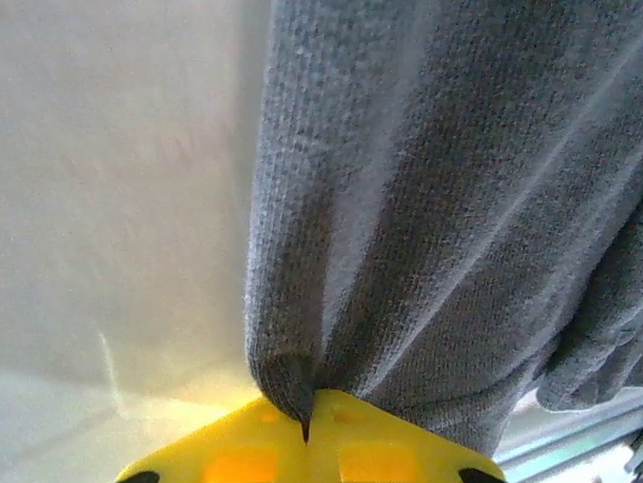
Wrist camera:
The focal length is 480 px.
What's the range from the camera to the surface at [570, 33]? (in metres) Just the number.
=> 0.072
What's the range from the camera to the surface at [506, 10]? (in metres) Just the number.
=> 0.066
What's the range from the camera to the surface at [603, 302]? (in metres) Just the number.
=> 0.135
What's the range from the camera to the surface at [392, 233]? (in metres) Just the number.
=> 0.082
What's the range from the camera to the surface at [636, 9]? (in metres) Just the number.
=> 0.075
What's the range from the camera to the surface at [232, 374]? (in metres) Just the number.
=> 0.084
